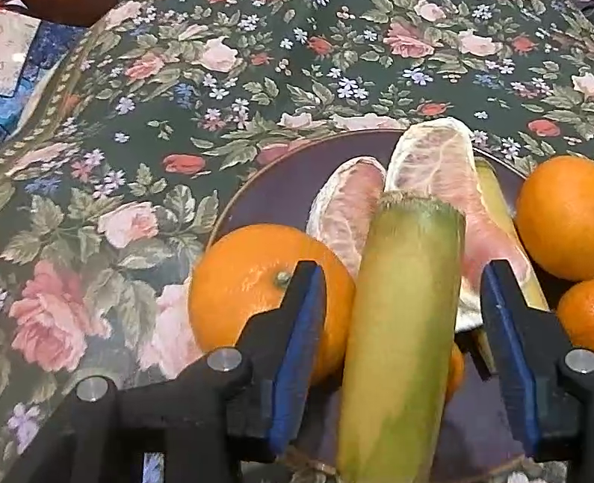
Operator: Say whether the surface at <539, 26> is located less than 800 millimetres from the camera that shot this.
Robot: Yes
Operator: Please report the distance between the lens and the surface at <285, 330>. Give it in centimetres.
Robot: Roughly 10 centimetres.
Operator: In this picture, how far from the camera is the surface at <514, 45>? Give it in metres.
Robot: Estimated at 0.38 metres.
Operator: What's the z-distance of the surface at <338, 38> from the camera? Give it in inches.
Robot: It's 15 inches away.
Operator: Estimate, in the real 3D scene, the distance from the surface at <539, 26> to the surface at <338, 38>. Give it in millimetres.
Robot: They're about 224 millimetres apart.
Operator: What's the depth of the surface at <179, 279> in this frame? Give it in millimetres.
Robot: About 222 millimetres from the camera.
